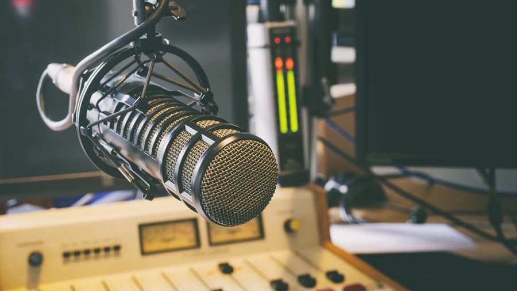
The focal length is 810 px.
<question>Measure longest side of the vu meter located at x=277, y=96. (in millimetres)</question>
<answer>214 millimeters.</answer>
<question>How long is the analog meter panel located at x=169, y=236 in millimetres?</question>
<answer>69 millimeters.</answer>
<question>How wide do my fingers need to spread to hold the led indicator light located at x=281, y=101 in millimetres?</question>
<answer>9 millimeters.</answer>
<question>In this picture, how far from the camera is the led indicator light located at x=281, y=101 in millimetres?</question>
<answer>1049 millimeters.</answer>
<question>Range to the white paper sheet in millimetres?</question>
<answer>1077 millimeters.</answer>
